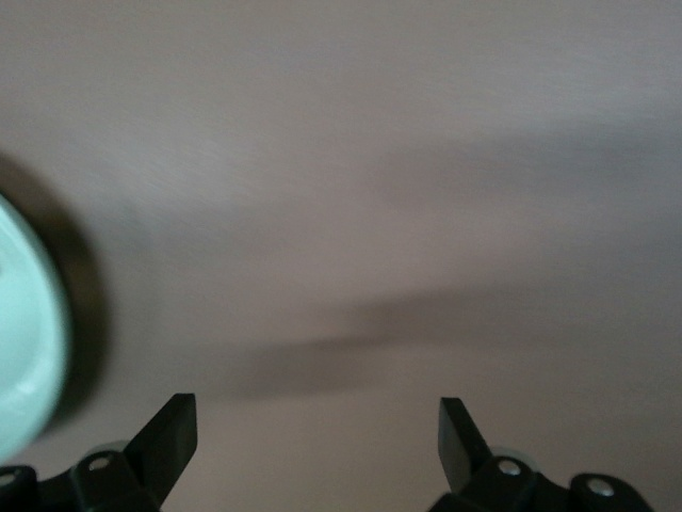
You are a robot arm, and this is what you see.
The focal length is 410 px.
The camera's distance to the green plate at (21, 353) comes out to 0.243 m.
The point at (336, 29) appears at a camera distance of 0.202 m.
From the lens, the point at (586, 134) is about 0.203 m away.
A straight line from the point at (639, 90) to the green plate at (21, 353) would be 0.363 m long.
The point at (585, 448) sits 0.239 m from the camera.
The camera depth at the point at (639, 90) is 0.197 m.
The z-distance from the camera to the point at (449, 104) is 0.205 m.
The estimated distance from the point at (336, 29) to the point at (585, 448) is 0.269 m.
